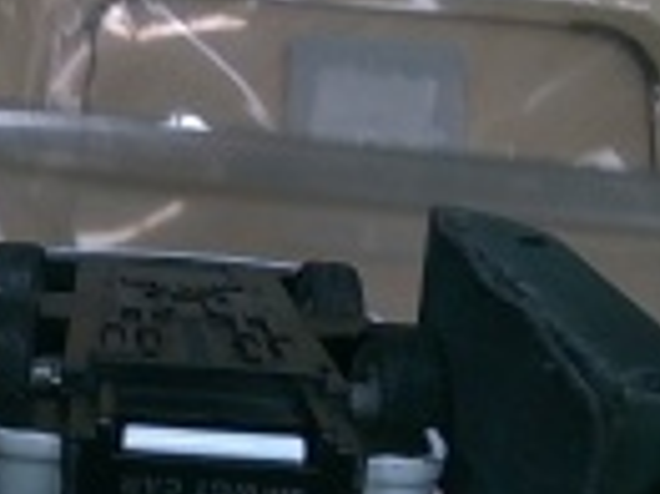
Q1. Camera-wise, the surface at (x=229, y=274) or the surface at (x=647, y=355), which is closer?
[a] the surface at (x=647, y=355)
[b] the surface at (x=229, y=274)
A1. [a]

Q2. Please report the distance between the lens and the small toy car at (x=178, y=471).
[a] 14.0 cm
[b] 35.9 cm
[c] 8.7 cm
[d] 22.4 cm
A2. [c]

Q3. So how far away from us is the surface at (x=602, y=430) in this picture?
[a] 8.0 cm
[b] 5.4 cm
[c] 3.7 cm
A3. [a]

